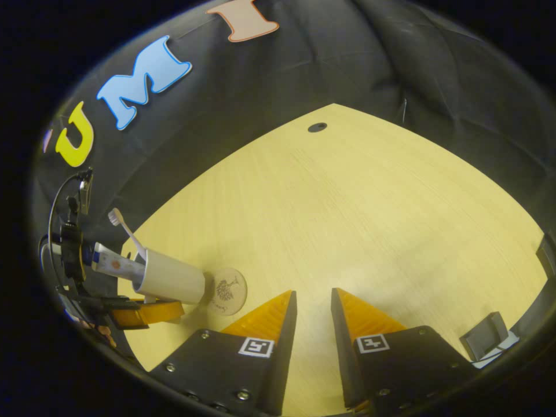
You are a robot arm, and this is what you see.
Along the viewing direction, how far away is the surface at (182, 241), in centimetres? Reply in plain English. The estimated depth of the surface at (182, 241) from the camera is 41 cm.
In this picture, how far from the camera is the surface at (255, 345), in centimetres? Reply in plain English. The distance between the lens and the surface at (255, 345) is 6 cm.
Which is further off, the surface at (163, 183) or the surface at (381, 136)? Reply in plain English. From the camera's viewpoint, the farther of the surface at (163, 183) and the surface at (381, 136) is the surface at (163, 183).
